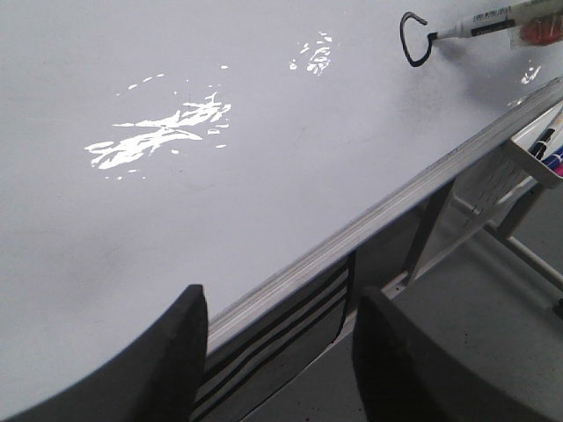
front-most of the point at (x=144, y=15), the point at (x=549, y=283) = The point at (x=144, y=15).
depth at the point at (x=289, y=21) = 0.280 m.
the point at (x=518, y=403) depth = 0.066 m.
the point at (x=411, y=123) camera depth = 0.338 m.
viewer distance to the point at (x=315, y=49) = 0.293 m.
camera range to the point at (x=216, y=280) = 0.280 m.
